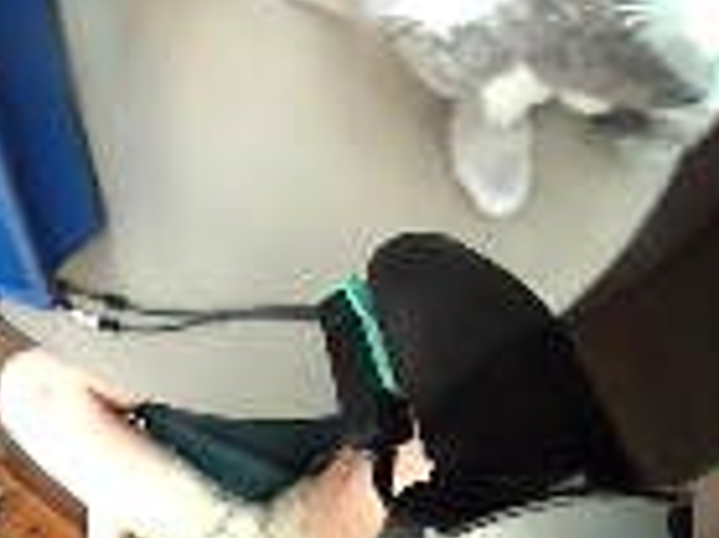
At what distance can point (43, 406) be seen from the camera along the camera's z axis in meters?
0.410

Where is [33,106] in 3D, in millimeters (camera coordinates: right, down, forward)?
(-174, -94, 161)

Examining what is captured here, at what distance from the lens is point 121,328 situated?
0.328 m

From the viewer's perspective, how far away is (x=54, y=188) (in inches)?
7.65

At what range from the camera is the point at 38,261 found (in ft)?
0.632

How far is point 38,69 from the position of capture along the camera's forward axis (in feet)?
0.517

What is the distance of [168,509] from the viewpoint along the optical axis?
48.1cm

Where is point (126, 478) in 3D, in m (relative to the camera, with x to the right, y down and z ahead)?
(-0.270, 0.300, 0.457)

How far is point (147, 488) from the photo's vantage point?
0.470m

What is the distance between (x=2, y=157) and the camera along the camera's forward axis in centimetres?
14.6

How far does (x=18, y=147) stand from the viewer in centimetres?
15.7
